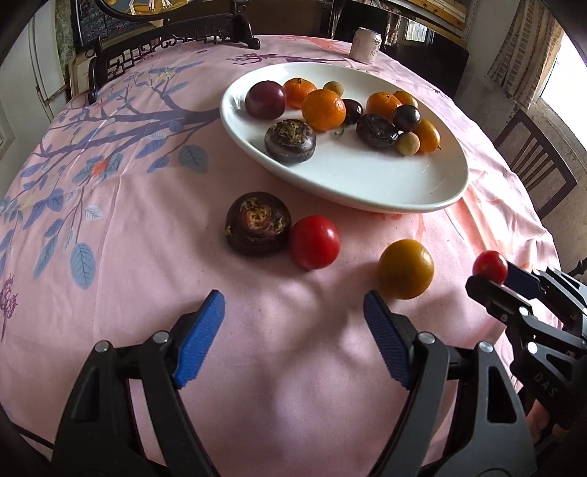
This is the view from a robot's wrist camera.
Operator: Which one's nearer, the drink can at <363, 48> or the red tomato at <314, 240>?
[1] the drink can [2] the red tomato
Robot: [2]
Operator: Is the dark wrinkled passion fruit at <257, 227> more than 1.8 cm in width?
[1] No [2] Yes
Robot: [2]
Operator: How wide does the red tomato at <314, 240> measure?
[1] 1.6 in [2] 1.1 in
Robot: [2]
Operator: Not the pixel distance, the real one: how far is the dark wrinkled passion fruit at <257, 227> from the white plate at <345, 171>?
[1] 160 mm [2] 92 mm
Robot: [2]
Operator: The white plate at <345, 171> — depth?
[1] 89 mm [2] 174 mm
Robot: [2]
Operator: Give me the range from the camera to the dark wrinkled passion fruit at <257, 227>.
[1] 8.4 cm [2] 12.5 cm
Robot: [2]
